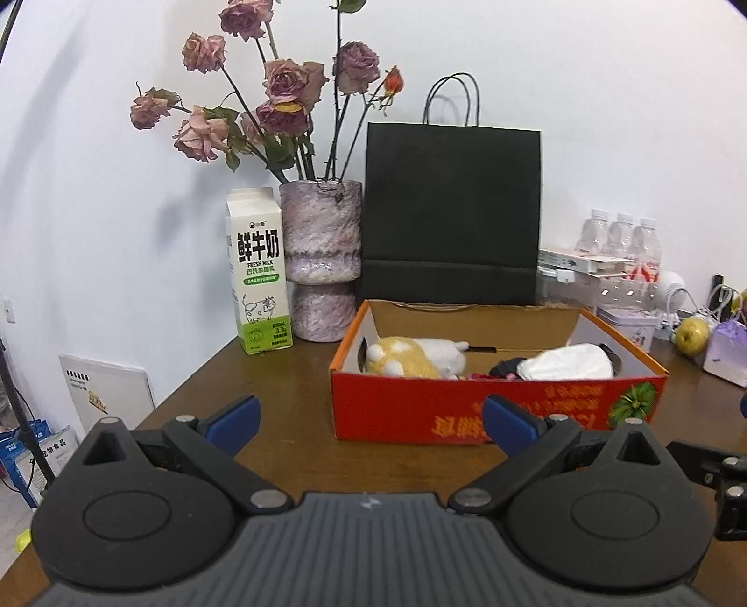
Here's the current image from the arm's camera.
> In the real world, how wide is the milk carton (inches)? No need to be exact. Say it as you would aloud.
three inches
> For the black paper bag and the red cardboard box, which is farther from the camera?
the black paper bag
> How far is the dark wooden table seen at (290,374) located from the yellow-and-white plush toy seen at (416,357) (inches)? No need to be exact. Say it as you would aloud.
seven inches
